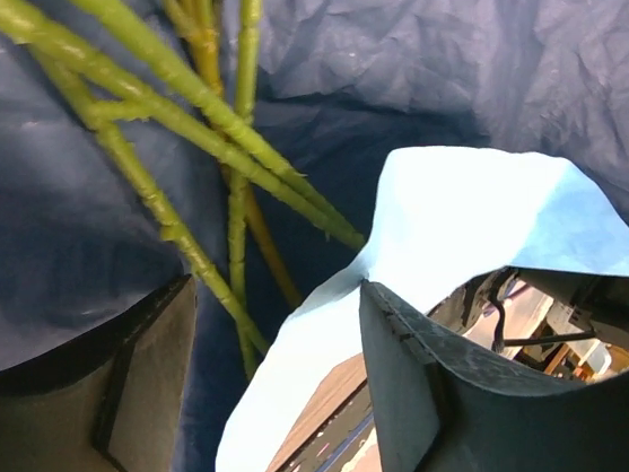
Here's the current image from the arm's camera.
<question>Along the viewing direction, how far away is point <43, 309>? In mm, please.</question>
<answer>115 mm.</answer>
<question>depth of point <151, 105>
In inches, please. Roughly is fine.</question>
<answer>4 in.</answer>
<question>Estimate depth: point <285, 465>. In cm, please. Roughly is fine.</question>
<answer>32 cm.</answer>
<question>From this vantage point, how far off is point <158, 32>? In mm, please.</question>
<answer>99 mm.</answer>
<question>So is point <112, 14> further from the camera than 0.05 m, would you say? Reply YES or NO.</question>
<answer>YES.</answer>
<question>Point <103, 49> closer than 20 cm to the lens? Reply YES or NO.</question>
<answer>YES.</answer>
